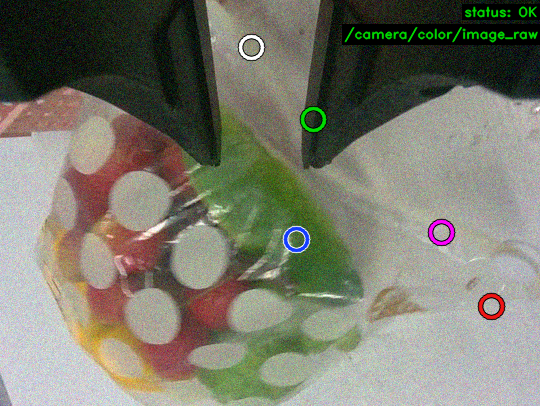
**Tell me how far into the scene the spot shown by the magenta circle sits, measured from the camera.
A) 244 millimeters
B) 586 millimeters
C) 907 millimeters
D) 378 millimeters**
A

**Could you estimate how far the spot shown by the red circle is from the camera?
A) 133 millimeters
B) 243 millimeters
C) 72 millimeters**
B

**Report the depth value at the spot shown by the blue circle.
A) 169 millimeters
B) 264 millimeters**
A

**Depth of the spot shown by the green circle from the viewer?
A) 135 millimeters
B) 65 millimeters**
A

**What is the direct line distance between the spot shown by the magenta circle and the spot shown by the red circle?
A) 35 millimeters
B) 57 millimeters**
B

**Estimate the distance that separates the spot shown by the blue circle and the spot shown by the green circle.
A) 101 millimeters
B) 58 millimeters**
B

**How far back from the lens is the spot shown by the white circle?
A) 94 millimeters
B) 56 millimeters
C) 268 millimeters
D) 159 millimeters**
C

